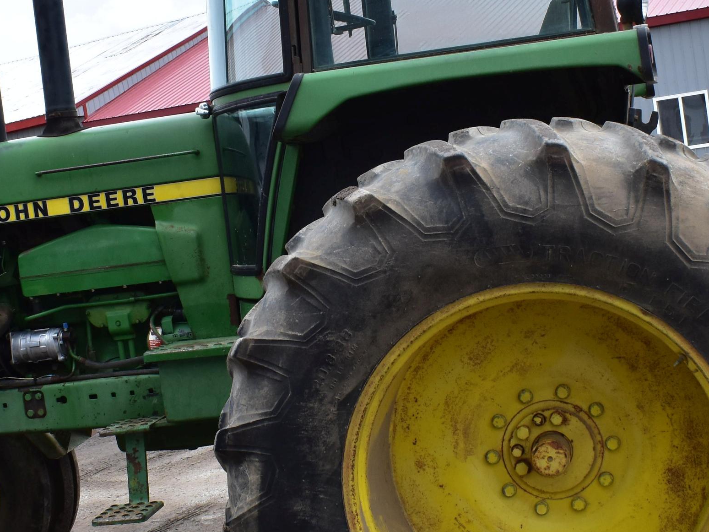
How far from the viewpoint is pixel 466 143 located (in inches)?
107

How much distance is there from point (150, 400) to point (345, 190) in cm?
137

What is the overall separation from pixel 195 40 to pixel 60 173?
77.6 ft

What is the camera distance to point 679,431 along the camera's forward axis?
2.83 m

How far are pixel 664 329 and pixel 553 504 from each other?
0.58 metres

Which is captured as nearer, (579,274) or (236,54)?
(579,274)

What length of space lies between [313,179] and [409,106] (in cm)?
34

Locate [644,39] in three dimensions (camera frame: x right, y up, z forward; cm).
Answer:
(75, 58, 317)

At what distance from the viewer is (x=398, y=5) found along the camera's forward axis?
3493mm

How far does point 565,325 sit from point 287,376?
27.3 inches

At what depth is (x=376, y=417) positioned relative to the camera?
2736mm

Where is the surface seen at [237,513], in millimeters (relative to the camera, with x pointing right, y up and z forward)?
(-250, -532, 2668)

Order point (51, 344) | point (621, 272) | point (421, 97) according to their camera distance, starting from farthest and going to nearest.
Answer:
point (51, 344)
point (421, 97)
point (621, 272)

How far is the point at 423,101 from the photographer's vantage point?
344 cm

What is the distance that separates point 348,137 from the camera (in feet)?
11.7

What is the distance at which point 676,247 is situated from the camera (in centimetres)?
252

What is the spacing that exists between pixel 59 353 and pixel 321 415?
169 centimetres

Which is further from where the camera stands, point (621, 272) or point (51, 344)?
point (51, 344)

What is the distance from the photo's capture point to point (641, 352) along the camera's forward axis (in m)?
2.85

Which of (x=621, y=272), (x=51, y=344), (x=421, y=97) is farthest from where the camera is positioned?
(x=51, y=344)

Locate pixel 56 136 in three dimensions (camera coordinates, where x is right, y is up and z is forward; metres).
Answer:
(-0.97, 0.42, 4.12)

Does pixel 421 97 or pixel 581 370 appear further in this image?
pixel 421 97

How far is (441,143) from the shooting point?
107 inches
